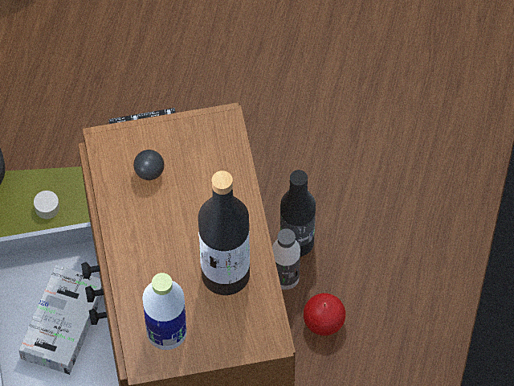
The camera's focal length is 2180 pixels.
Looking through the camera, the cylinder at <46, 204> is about 12.6 ft away.
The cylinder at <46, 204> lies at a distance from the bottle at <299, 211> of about 1.5 ft.
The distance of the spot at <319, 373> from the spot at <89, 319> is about 1.3 ft.
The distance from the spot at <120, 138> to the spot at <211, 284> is 1.0 ft.
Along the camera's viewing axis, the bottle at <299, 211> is 12.1 ft out.
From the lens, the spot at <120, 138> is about 11.5 ft away.
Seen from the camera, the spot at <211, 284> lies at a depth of 11.0 ft.
